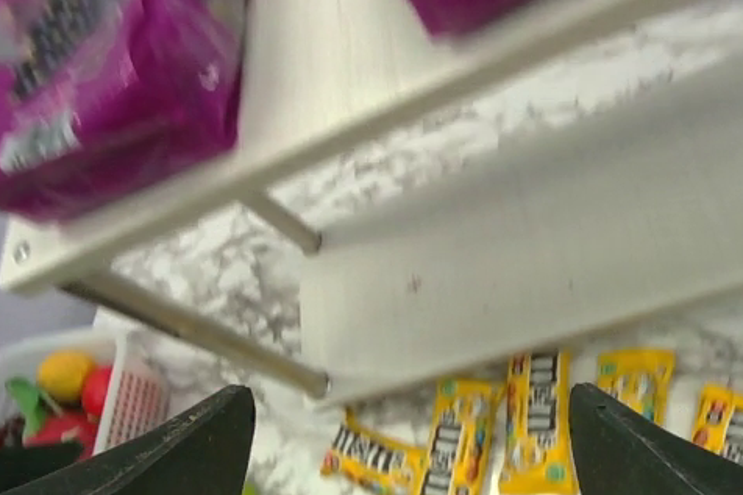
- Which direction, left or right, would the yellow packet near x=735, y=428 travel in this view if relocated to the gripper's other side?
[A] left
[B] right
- A
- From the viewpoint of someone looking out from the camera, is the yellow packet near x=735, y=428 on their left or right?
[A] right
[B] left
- A
